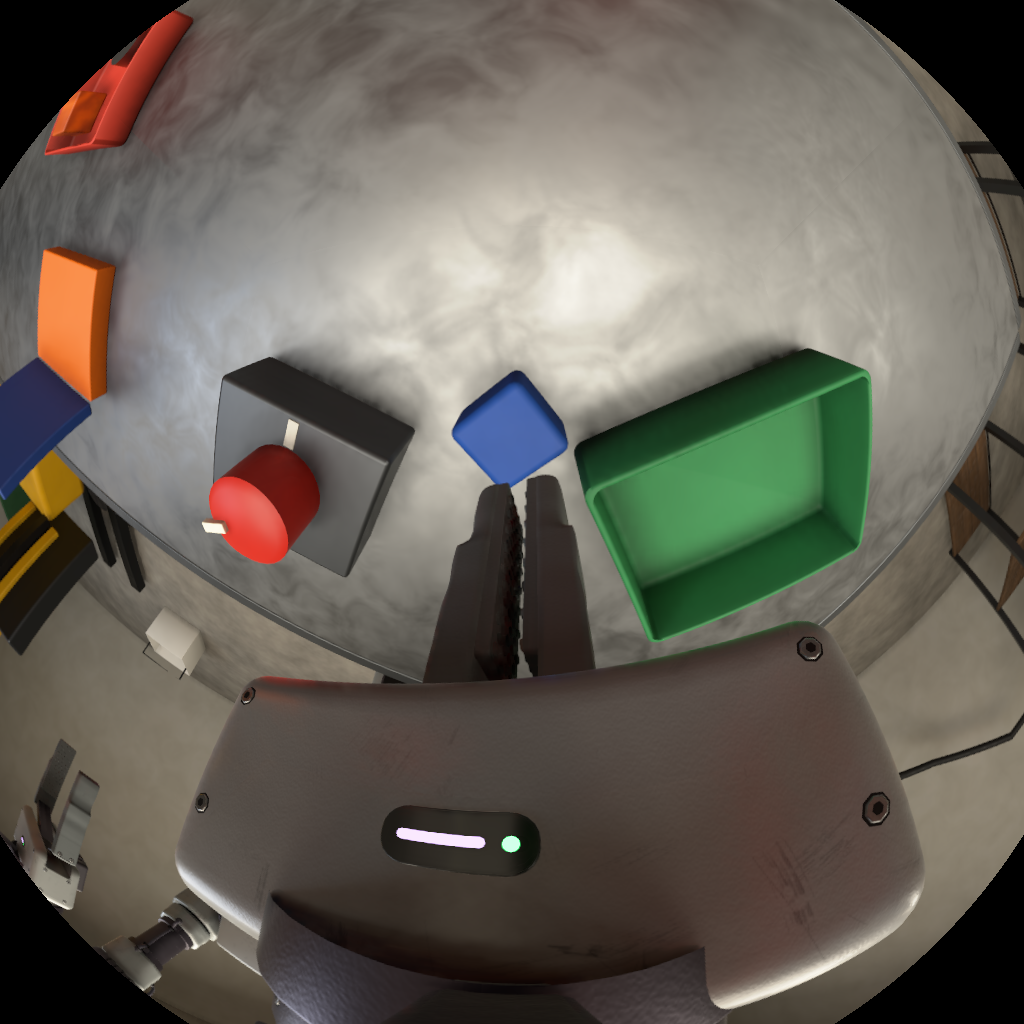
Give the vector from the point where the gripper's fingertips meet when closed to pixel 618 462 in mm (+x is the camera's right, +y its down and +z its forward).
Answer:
(57, -17, 62)

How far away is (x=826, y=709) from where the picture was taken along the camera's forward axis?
2.8 centimetres

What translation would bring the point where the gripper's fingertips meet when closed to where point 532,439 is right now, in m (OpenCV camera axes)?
(0.007, -0.031, 0.069)

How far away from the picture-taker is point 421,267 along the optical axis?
0.195 meters

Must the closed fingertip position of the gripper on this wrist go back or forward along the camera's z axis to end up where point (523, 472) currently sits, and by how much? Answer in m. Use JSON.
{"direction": "forward", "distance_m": 0.081}

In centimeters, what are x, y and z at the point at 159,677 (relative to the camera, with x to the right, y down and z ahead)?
(-409.4, 192.2, 249.1)

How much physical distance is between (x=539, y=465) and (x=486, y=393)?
0.194 feet

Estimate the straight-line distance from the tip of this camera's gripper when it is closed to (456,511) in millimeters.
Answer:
163

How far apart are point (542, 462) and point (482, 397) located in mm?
58

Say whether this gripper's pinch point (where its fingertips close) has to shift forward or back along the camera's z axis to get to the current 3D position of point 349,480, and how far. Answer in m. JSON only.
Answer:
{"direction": "forward", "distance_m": 0.072}

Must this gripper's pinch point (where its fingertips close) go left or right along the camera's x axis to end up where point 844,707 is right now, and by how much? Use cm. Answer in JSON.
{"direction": "right", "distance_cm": 3.5}

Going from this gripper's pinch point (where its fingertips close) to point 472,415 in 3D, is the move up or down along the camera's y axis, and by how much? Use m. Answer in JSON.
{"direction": "up", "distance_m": 0.045}

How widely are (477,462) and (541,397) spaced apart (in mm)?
60

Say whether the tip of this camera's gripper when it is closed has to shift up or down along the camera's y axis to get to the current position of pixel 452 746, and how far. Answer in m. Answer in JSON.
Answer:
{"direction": "down", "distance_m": 0.042}

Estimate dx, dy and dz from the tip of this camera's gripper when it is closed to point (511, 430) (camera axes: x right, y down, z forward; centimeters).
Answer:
(-0.6, -3.6, 6.6)

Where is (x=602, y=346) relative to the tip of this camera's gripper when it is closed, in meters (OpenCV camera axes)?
(0.055, -0.099, 0.076)

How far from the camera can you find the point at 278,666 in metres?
2.179

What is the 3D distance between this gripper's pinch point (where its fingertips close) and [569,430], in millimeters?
126

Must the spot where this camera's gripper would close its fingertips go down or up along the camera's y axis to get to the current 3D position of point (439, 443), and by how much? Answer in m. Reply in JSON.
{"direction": "up", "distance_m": 0.039}

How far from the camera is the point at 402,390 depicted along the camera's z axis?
0.244m
